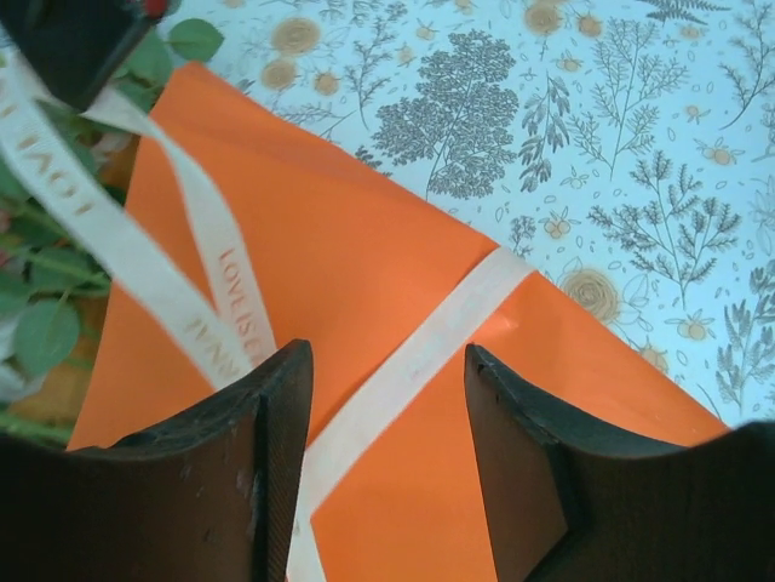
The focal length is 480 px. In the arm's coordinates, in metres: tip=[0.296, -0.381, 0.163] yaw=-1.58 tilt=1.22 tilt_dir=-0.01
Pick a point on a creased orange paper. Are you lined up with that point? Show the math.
Creased orange paper: pixel (356, 260)
Going straight down, the gripper lands at: (393, 399)
Error right in the image ≈ -0.020 m
Error up in the image ≈ 0.077 m
Image right, in the arm's axes = (cos(yaw), sin(yaw)) = (cos(-1.58), sin(-1.58)) = (-0.009, -1.000)
Image up, in the arm's axes = (-sin(yaw), cos(yaw)) = (1.000, -0.009)
Move = error right * image right + error up * image up = -0.020 * (-0.009, -1.000) + 0.077 * (1.000, -0.009) = (0.077, 0.019) m
New position = tip + move = (0.296, -0.381) + (0.077, 0.019) = (0.373, -0.362) m
Length of the move = sqrt(0.077^2 + 0.019^2) = 0.079 m
Lined up (within 0.02 m)? 0.079 >= 0.02, so no
